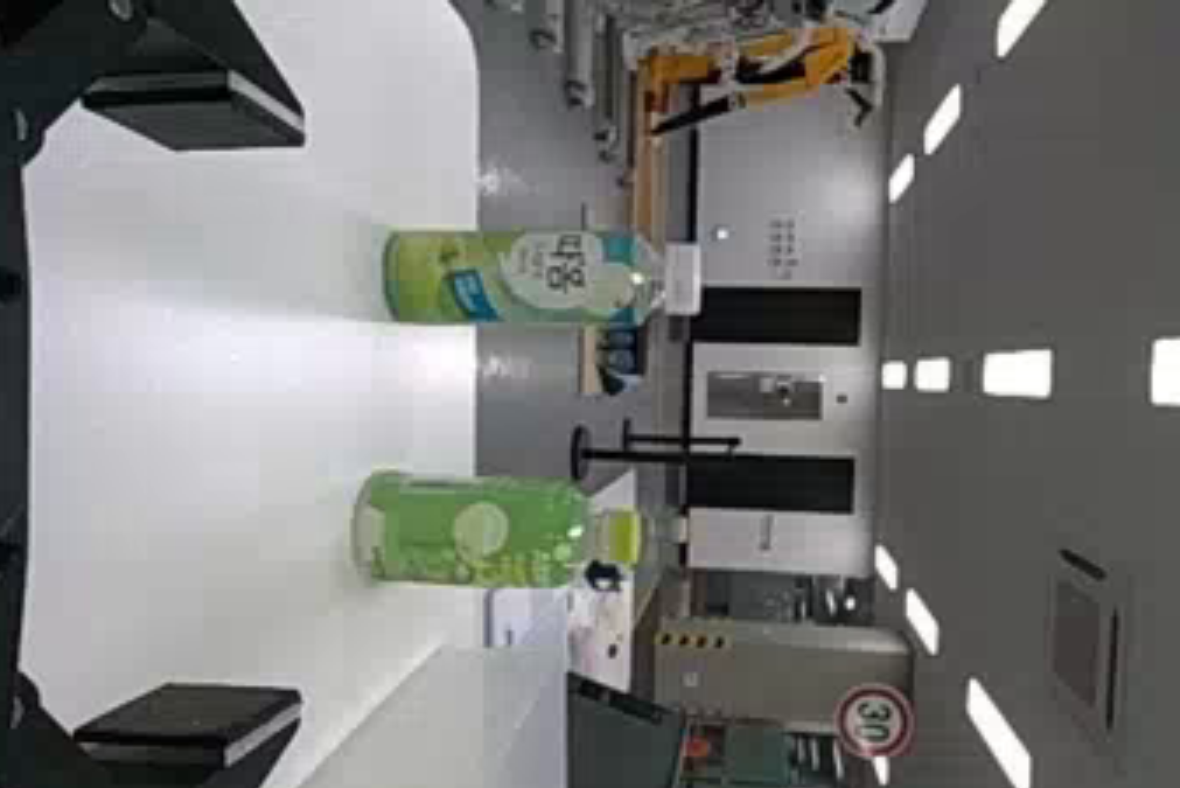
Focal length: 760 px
[request] Can I get the width of the bottle located at (x=460, y=534)?
[reply] about 5.9cm
